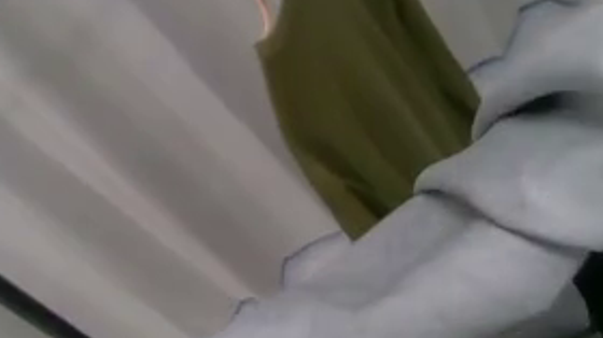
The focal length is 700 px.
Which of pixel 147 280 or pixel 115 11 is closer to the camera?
pixel 115 11

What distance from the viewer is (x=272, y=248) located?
1.561 m

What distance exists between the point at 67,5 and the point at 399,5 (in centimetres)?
54.9

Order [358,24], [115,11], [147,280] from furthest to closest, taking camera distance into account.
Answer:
[147,280]
[115,11]
[358,24]

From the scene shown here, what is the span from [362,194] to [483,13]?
121.7 centimetres

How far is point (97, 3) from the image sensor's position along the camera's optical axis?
111.6 cm

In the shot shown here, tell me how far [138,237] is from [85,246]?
0.114m

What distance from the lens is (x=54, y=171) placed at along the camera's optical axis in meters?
1.189

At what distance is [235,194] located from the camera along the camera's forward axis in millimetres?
1444

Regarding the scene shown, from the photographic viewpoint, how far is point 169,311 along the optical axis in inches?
57.90

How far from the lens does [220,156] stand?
1.381m

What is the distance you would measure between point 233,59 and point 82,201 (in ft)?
1.267

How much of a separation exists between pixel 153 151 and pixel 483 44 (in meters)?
0.855

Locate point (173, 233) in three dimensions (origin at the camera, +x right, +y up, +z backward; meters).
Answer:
(-0.264, -0.134, -1.393)

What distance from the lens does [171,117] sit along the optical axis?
1.287 m

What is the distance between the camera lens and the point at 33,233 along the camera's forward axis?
4.014 feet

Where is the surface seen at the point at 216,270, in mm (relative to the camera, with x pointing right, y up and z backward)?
(-189, -222, -1497)

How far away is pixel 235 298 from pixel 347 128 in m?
1.044

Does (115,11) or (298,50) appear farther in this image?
(115,11)

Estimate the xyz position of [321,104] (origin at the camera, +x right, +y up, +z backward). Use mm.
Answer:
(14, 50, -557)

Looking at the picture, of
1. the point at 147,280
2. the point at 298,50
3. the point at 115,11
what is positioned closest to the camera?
the point at 298,50

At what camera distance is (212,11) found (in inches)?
48.95
